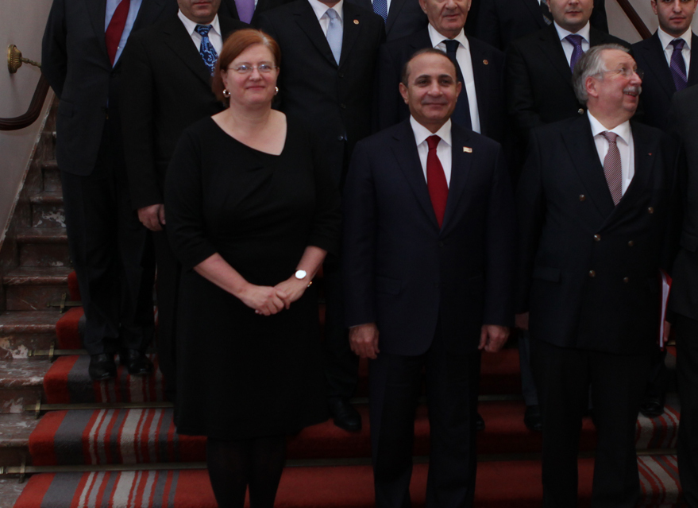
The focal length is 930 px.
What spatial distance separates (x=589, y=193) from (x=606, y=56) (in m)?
0.42

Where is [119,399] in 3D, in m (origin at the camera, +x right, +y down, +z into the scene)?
(-0.88, 0.55, 3.63)

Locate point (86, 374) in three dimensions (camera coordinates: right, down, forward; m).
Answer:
(-1.01, 0.46, 3.68)

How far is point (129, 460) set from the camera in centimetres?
341

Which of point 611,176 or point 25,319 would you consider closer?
point 611,176

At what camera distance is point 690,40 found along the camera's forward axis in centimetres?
344

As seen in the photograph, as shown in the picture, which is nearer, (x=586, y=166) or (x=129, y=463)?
(x=586, y=166)

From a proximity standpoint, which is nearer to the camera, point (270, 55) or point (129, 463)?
point (270, 55)

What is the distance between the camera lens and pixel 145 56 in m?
3.06

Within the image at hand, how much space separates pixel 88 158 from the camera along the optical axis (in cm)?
334

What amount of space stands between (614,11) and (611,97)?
9.55 ft

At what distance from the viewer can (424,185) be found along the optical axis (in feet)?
8.97

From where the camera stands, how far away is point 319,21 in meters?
3.22

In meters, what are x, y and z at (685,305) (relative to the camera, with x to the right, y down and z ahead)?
(1.05, 0.16, 2.88)

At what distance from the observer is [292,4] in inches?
126

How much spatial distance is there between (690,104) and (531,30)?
3.06 feet

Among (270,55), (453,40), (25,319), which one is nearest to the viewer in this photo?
(270,55)

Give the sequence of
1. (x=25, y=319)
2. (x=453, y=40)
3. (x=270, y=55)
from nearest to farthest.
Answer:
(x=270, y=55) → (x=453, y=40) → (x=25, y=319)

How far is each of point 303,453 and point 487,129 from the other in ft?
4.41

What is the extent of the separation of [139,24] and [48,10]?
1815mm

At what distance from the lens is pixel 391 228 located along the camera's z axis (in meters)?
2.75

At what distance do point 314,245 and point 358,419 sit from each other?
0.94 metres

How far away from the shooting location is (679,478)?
125 inches
